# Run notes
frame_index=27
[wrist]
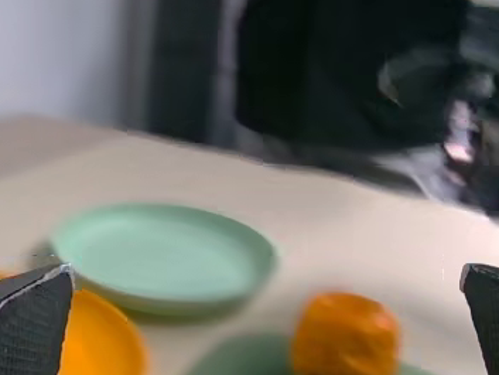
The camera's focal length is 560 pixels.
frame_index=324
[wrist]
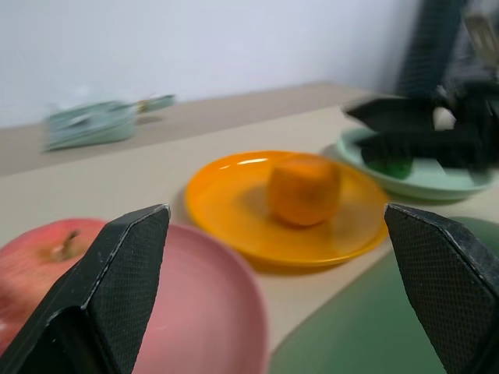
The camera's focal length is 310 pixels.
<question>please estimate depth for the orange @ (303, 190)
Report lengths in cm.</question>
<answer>Close to 26.2 cm.</answer>
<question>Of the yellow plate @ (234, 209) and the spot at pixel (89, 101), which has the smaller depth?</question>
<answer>the yellow plate @ (234, 209)</answer>
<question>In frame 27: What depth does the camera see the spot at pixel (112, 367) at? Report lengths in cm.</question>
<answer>Close to 32.9 cm.</answer>
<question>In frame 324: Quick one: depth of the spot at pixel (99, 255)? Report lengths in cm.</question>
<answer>Roughly 6.6 cm from the viewpoint.</answer>
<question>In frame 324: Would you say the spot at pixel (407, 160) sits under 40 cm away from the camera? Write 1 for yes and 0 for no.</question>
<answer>1</answer>
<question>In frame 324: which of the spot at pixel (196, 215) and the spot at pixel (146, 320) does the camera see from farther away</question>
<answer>Farther: the spot at pixel (196, 215)</answer>
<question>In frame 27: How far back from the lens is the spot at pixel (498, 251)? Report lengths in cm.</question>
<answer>It's 68.4 cm away.</answer>
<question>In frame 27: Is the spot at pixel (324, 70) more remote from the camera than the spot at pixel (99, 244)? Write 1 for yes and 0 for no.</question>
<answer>1</answer>
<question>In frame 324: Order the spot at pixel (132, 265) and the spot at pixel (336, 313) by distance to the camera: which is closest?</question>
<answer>The closer one is the spot at pixel (132, 265).</answer>
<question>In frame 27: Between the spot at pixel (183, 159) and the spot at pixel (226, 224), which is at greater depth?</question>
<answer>The spot at pixel (183, 159) is the more distant one.</answer>
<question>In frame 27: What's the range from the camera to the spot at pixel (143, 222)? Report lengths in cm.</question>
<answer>Estimated at 54.9 cm.</answer>
